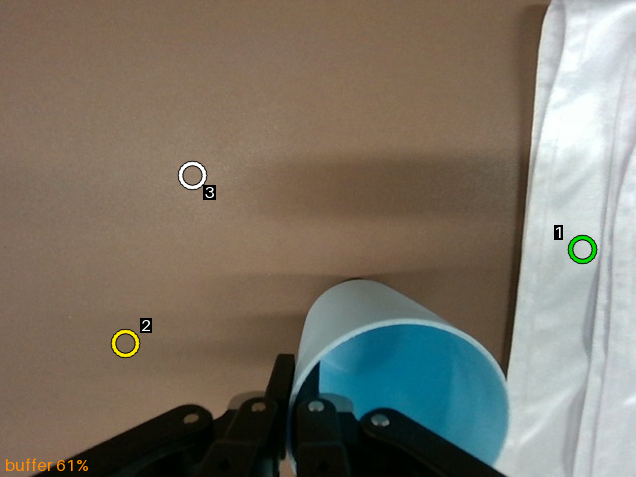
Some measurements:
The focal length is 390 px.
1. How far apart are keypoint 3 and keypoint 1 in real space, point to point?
About 20.7 cm.
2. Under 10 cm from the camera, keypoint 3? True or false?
False.
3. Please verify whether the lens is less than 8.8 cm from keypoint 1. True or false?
False.
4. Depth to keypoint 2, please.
About 21.0 cm.
